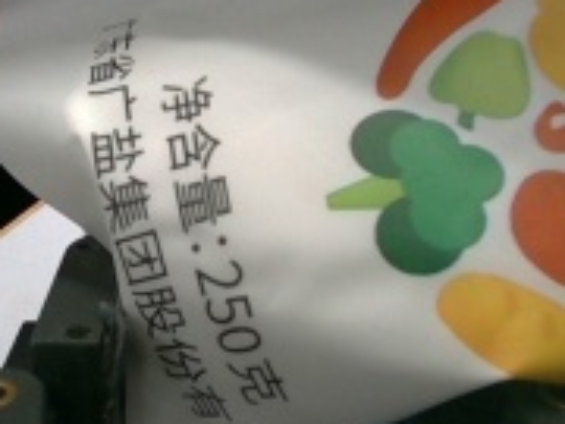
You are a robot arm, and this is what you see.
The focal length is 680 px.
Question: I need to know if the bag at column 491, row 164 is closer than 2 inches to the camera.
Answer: No.

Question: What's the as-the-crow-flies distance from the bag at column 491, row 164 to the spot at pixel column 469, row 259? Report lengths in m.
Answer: 0.010

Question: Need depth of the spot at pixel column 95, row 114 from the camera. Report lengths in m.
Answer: 0.079

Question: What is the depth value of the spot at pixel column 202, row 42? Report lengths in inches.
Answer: 3.2

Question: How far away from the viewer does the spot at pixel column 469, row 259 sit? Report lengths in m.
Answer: 0.075

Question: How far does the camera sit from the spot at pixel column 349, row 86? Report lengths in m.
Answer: 0.077

